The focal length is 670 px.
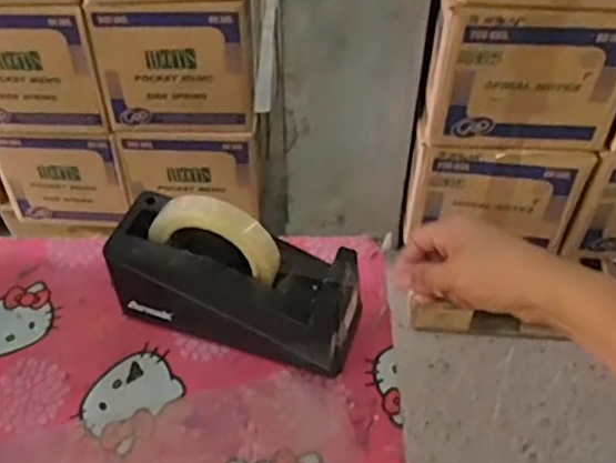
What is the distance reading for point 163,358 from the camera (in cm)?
56.3

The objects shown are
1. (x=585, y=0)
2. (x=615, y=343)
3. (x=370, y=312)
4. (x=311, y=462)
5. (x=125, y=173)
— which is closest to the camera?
(x=615, y=343)

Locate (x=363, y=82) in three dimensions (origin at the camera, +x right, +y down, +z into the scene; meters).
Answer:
(0.113, -0.305, 1.381)

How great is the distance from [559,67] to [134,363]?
96.3cm

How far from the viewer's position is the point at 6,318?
588 millimetres

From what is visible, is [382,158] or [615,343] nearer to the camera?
[615,343]

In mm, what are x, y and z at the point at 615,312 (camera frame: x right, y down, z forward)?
(173, 46, 391)

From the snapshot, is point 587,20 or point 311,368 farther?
point 587,20

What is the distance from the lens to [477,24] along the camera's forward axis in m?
1.171

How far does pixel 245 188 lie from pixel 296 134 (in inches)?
6.79

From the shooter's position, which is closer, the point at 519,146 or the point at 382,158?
the point at 519,146

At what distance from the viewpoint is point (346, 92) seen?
1.392 meters

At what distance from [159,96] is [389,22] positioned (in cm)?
48.0

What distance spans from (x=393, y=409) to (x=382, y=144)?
39.88 inches

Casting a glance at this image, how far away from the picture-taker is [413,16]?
1.276 meters

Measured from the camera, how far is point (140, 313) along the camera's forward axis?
0.575m

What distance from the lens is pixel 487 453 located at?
136.8cm

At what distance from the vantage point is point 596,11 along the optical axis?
1.138m

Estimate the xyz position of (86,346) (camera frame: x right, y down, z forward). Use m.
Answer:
(-0.194, 0.101, 0.571)

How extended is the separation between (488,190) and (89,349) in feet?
3.435

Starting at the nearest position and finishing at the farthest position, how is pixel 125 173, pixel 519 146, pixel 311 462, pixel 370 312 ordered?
pixel 311 462
pixel 370 312
pixel 519 146
pixel 125 173

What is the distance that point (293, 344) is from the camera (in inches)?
20.87

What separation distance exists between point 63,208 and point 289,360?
1.184m
